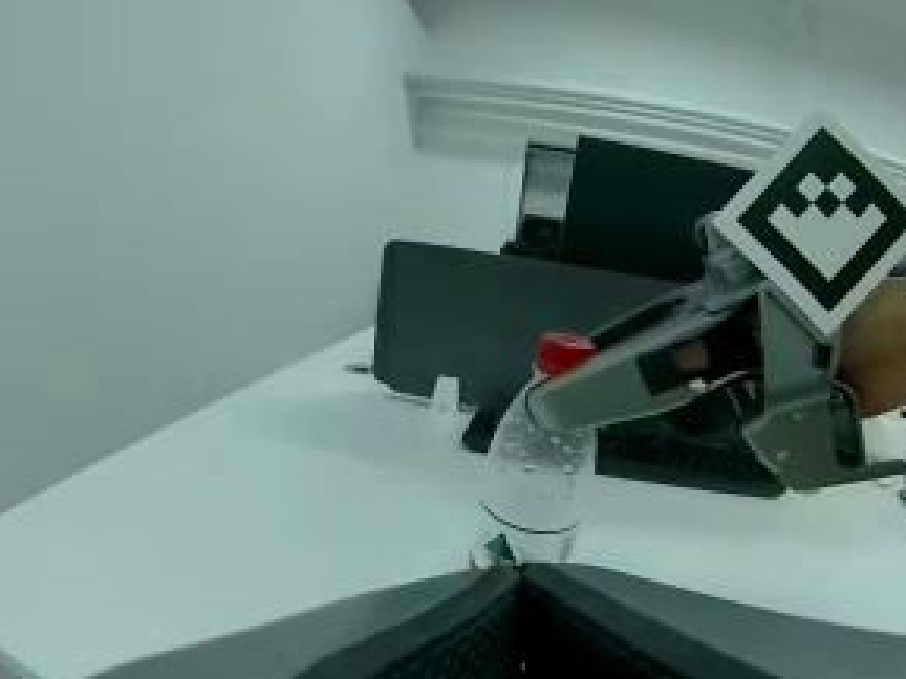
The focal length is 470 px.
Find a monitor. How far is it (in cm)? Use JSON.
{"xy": [637, 199], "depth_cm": 75.5}
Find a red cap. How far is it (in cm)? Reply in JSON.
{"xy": [558, 350], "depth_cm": 24.6}
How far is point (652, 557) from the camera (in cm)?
43.3
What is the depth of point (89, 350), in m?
0.972
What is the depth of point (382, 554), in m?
0.384
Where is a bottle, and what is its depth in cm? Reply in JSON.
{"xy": [539, 476], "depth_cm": 24.6}
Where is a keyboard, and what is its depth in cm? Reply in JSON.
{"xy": [630, 451], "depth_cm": 62.8}
